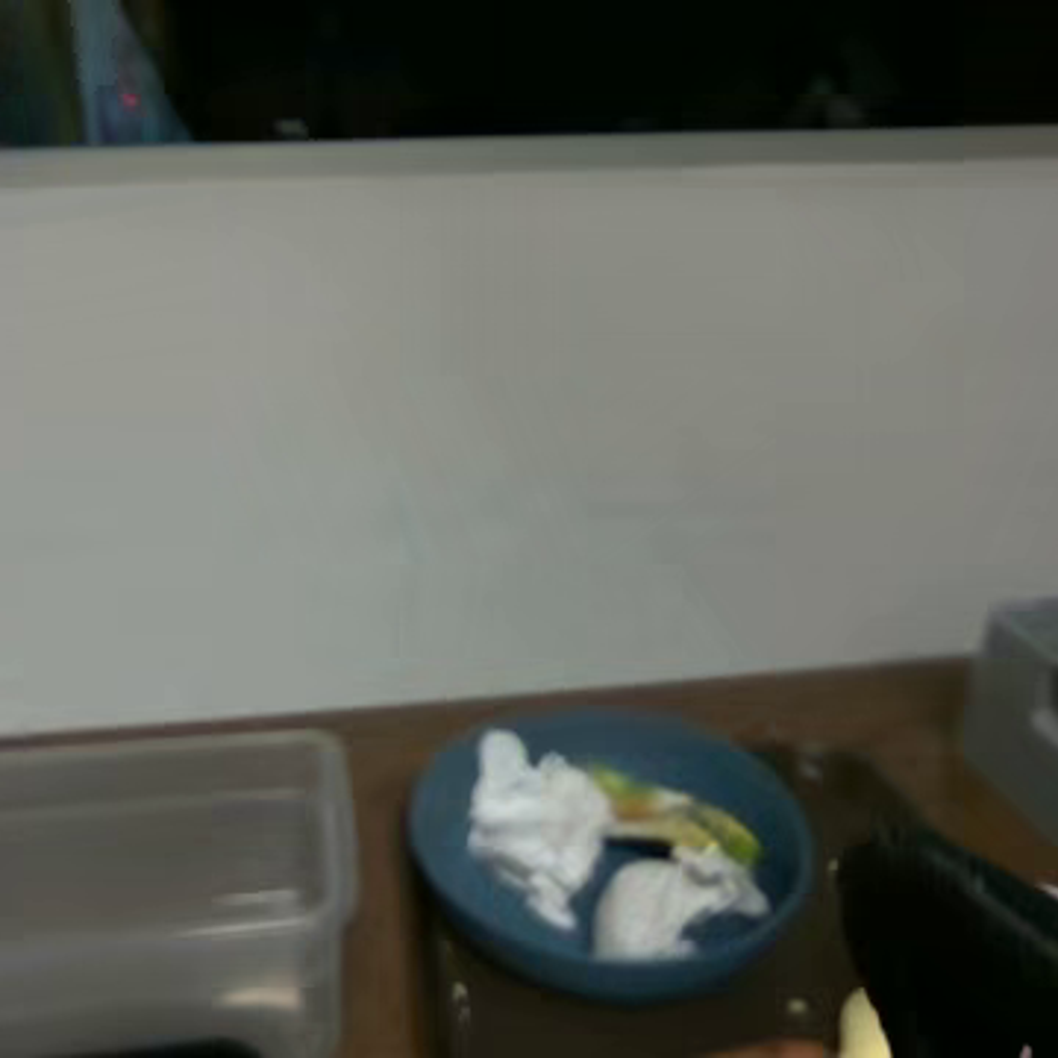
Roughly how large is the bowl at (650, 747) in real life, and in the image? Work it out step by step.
Real span ≈ 19.4 cm
Edge pixels: (415, 858), (812, 858)
Apparent span = 812 − 415 = 397 px
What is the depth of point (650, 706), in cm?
68.0
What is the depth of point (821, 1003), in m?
0.44
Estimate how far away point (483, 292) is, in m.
0.59
